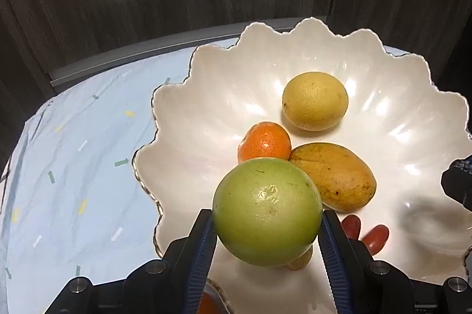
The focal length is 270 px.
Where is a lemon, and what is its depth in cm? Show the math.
Location: (315, 99)
Endpoints: (282, 101), (348, 101)
Apparent size = 348 − 282 = 66 px
True size ≈ 5.9 cm
Distance from the camera = focal length × true size / apparent size = 270 × 5.9 / 66 = 24.1 cm
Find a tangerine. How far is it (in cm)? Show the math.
Location: (266, 139)
Endpoints: (240, 143), (290, 139)
Apparent size = √((290 − 240)² + (143 − 139)²) = 50 px
True size ≈ 3.9 cm
Distance from the camera = focal length × true size / apparent size = 270 × 3.9 / 50 = 21.1 cm
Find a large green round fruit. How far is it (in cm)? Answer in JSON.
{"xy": [266, 203], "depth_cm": 9.6}
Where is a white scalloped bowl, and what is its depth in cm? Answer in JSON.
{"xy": [406, 129], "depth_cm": 25.5}
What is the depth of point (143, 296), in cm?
6.2
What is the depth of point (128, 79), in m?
0.306
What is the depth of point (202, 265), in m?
0.091
